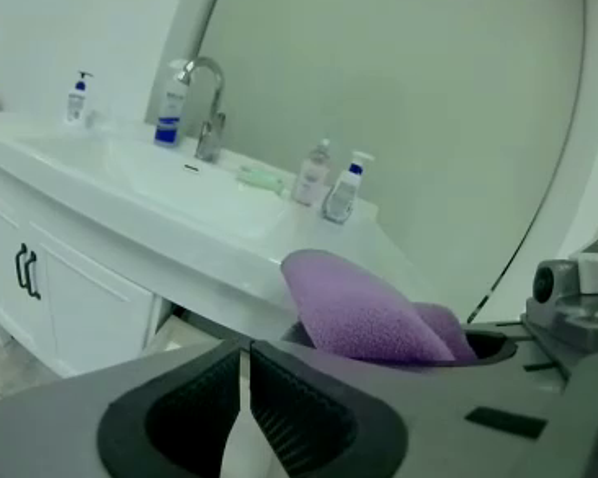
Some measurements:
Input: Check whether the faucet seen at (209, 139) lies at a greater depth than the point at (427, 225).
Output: No.
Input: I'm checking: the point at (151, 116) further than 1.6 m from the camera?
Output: No.
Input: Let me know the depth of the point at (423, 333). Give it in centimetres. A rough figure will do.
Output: 11 cm.
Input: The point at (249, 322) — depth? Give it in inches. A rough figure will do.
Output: 12 in.
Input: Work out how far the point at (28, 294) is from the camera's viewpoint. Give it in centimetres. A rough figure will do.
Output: 31 cm.
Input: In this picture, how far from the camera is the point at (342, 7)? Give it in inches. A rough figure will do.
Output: 26 in.
